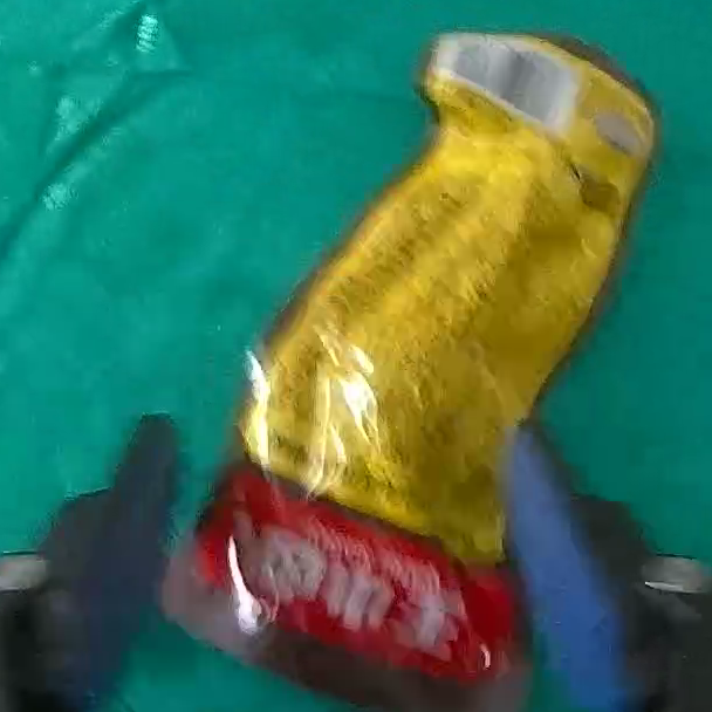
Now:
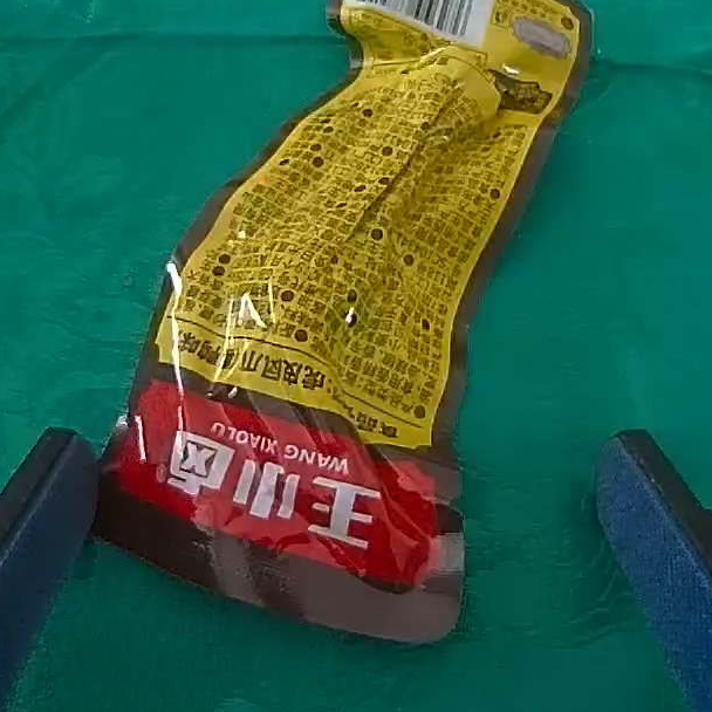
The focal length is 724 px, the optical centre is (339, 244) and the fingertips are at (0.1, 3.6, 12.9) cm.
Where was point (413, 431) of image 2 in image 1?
[490, 542]
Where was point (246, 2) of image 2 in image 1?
[314, 46]
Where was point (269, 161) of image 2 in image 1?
[359, 245]
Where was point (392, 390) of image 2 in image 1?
[476, 504]
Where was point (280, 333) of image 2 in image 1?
[379, 448]
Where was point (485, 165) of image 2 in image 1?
[567, 276]
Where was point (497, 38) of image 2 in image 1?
[580, 132]
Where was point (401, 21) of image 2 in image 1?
[491, 102]
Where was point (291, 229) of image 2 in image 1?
[386, 332]
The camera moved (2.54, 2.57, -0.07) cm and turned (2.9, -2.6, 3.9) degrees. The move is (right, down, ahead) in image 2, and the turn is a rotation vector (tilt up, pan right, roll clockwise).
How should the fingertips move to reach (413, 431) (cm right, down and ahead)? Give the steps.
Same point in image 1: (490, 542)
Lens distortion: too large to triangulate
Depth by eye ~ 11.5 cm
Right of the camera = (x - centre x) * depth / focal length = (413 - 339) * 11.5 / 724 = 1.2 cm
Down from the camera = (y - centre y) * depth / focal length = (431 - 244) * 11.5 / 724 = 3.0 cm
From the fingertips = (right, down, depth) - fingertips = (1.2, 3.0, 11.5) - (0.1, 3.6, 12.9) = (1.1, -0.6, -1.4) cm
If I closed now, would that point be between the fingertips? yes
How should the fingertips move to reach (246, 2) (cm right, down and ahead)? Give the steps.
Same point in image 1: (314, 46)
Lens distortion: small
Without the rotation = (314, 46) rotated by (-2.9, 2.6, -3.9) degrees = (335, 86)
Shift in x = 335 - 246 = 89 px
Pixels from centre = 335 - 339 = -4 px
Depth = (focal length * move right - pixels from centre * move ahead) / shift = (724 * 2.54 - (-4) * (-0.07)) / 89 = (1838.96 - 0.28) / 89 = 1838.68 / 89 = 20.7 cm
Right of the camera ~ -2.8 cm
Down from the camera ~ -7.2 cm
From the fingertips = (right, down, depth) - fingertips = (-2.8, -7.2, 20.7) - (0.1, 3.6, 12.9) = (-2.9, -10.8, 7.8) cm
If I closed now, would that point be between the fingertips? no
